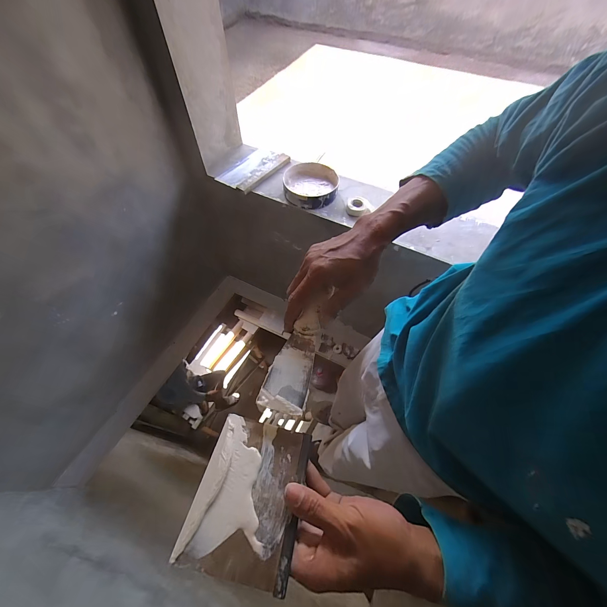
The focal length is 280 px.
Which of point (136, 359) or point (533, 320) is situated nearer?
point (533, 320)

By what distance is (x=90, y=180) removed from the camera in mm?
593

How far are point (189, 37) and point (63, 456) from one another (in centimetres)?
117.4

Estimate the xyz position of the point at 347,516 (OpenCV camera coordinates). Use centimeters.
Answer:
(3.5, 17.1, 22.4)

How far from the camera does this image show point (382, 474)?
506 millimetres

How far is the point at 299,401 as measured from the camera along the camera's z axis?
283mm

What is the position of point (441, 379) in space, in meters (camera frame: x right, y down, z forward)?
(0.149, 0.082, 0.303)

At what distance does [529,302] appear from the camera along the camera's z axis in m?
0.200

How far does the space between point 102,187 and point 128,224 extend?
0.125 metres

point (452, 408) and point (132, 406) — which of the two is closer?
point (452, 408)

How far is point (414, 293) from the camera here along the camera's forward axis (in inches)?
22.29

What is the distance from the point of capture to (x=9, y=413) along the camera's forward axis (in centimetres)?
66.2

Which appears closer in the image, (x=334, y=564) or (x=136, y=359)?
(x=334, y=564)

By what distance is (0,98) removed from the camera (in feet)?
1.393

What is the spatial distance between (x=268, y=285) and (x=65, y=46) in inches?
35.21

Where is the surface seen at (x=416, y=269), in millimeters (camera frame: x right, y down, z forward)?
(282, -86, 696)

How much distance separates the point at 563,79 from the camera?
0.249 metres

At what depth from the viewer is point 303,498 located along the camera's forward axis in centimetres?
23.8

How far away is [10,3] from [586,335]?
0.801m

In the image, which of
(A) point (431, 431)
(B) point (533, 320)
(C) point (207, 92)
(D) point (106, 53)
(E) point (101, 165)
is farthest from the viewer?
(C) point (207, 92)

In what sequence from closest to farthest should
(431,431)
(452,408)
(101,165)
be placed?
(452,408)
(431,431)
(101,165)

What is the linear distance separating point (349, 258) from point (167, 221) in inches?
29.49

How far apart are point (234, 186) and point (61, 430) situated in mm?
864
